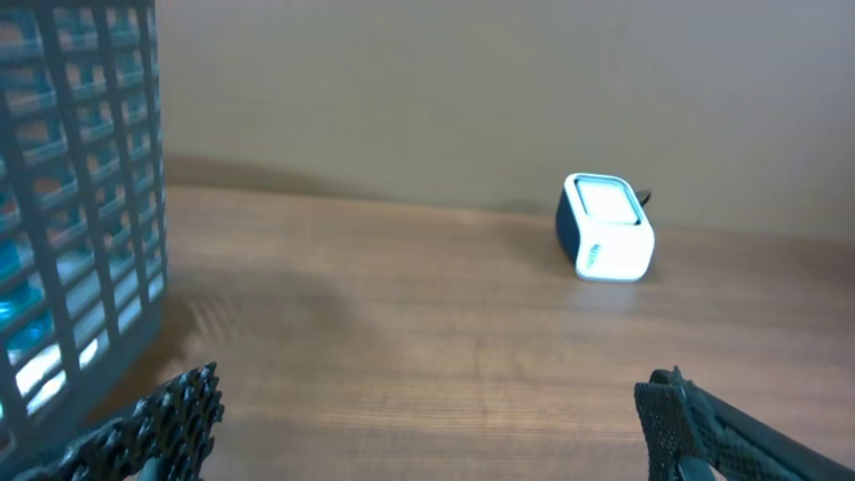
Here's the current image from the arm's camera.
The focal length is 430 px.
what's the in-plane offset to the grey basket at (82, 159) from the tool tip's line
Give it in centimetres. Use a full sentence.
Depth aside, aligning with the grey basket at (82, 159) needs a move of 18.4 centimeters to the left and 1.1 centimeters up.

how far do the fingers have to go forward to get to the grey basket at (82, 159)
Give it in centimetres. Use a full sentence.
The forward offset of the grey basket at (82, 159) from the gripper's fingertips along the tool axis is 15.3 centimeters.

